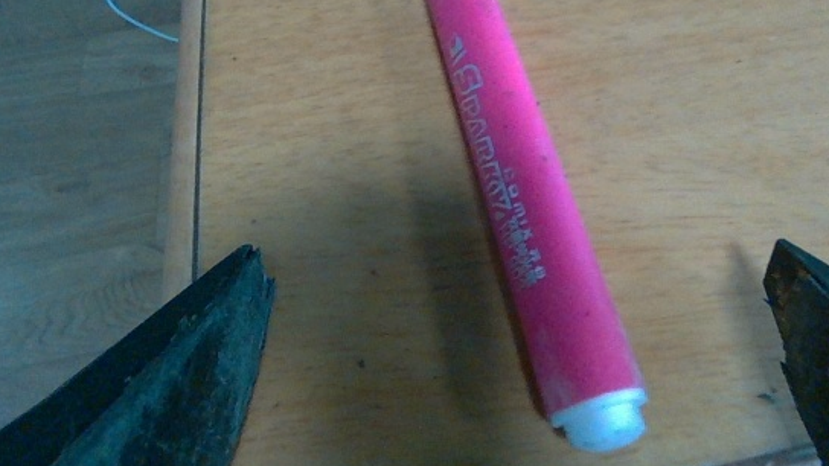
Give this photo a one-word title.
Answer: Marker
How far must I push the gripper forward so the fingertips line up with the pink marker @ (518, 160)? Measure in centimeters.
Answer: 1.6 centimetres
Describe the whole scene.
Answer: A pink marker with a white end lies on a light brown wooden surface, with faded printing along its barrel. Two dark gripper fingers reach in from the lower left and the right edge. Beyond the left edge of the surface is a greyish wood-grain floor, with a thin blue line like a cord at the top.
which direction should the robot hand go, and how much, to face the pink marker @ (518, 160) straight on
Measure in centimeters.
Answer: Right 0.2 centimetres, up 1.0 centimetres
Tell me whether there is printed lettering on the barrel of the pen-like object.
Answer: Yes, there is worn, pale lettering printed along its barrel.
